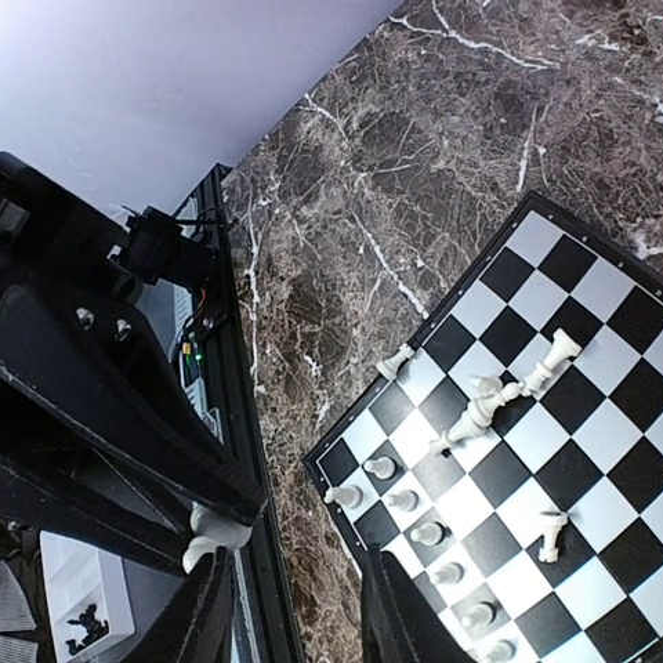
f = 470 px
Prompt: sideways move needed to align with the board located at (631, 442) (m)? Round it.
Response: 0.19 meters right

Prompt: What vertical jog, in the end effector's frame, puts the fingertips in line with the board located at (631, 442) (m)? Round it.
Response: 0.06 meters down

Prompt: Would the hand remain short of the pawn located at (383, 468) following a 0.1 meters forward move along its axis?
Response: yes

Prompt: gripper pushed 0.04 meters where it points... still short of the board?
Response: yes

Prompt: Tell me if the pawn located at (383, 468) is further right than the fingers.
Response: yes

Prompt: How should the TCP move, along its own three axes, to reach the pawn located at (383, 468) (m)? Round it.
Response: 0.06 meters right / 0.14 meters down / 0.19 meters forward

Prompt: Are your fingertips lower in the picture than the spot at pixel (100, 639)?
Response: no

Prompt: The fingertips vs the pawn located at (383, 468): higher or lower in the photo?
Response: lower

